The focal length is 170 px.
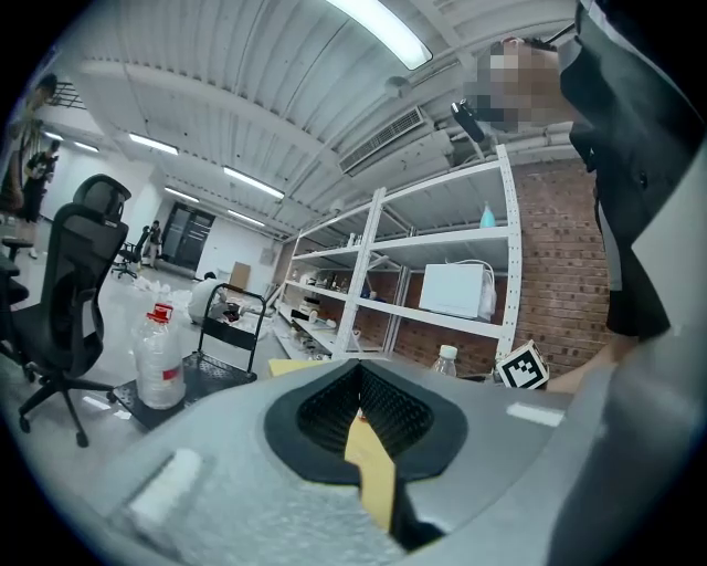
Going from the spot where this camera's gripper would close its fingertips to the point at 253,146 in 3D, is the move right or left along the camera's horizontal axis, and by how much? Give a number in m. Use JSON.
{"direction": "left", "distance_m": 1.626}

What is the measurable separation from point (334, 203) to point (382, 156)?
841 mm

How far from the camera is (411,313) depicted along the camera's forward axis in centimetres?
82.3

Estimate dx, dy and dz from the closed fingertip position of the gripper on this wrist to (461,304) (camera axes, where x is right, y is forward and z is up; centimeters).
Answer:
(46.0, 55.8, -6.3)

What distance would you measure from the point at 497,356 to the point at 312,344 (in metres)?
1.984

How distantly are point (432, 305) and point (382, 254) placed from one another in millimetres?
801

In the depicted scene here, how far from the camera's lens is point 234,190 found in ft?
11.251

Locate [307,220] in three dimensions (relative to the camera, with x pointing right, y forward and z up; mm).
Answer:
(-1366, 4491, 1643)

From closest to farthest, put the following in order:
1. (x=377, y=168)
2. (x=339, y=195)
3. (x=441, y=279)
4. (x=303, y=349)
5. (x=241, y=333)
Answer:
(x=441, y=279) → (x=241, y=333) → (x=377, y=168) → (x=303, y=349) → (x=339, y=195)

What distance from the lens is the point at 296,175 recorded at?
263.7 cm

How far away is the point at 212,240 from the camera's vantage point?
15.265 ft

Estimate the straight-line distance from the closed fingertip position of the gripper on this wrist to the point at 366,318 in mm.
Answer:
1867

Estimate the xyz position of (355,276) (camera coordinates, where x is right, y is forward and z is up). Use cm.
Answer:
(-0.6, 126.9, 1.2)

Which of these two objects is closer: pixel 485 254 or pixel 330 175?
pixel 485 254

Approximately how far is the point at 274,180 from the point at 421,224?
118.19 inches

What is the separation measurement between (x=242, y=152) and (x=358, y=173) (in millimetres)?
2104

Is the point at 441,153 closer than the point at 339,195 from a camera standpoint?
Yes

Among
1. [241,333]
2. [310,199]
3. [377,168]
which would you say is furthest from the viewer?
[310,199]

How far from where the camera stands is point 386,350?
1496mm

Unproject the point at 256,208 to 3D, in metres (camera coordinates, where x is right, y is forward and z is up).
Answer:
(-2.928, 4.311, 2.076)

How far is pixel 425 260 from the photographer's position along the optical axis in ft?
3.952

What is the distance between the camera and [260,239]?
18.038 ft

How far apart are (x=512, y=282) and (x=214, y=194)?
20.295 feet

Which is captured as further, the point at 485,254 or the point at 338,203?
the point at 338,203

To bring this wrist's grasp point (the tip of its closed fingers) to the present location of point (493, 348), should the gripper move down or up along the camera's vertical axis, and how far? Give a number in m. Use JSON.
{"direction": "down", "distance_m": 0.444}

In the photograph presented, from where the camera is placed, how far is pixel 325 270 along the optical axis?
281.3cm

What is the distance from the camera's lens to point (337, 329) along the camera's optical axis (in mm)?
1830
